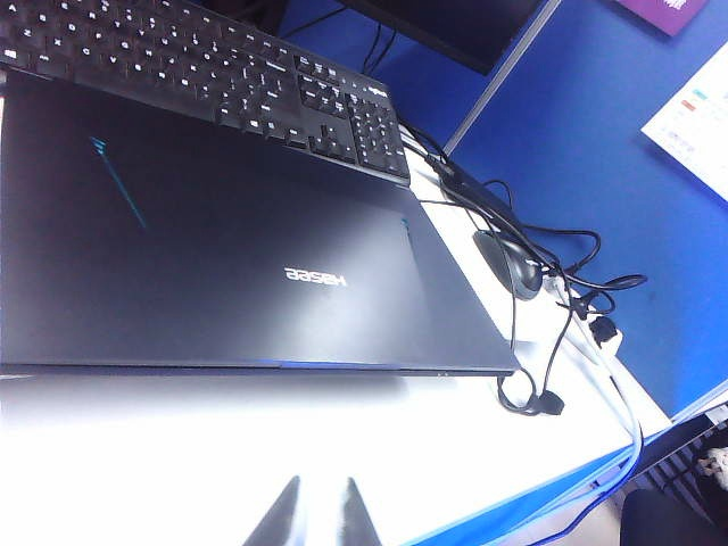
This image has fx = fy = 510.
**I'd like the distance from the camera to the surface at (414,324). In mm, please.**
379mm

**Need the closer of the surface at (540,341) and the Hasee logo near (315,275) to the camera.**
The Hasee logo near (315,275)

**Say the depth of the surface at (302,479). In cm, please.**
31.5cm

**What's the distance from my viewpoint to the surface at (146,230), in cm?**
29.7cm

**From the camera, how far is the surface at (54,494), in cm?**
23.7cm

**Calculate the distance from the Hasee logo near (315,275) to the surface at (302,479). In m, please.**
0.130m

